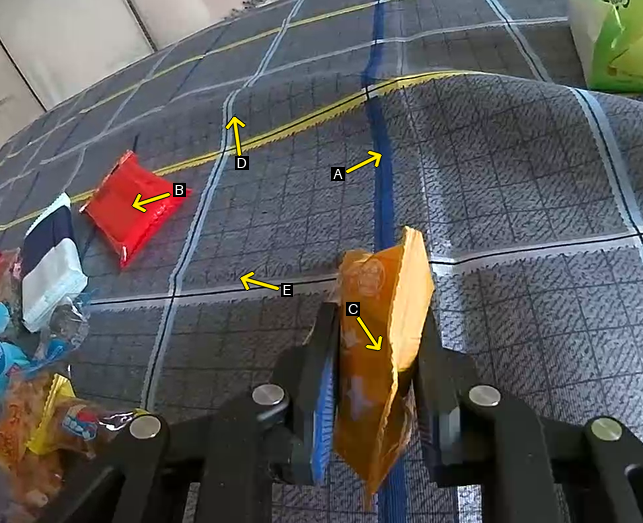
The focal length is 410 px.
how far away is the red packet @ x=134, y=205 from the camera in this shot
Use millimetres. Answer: 231 mm
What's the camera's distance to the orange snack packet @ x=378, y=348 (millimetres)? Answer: 90 mm
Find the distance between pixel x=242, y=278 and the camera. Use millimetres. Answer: 181 mm
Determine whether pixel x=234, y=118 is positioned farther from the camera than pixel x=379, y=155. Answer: Yep
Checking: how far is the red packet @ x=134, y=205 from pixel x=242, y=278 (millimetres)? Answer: 103 mm
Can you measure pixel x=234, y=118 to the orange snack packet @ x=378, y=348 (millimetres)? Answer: 219 mm
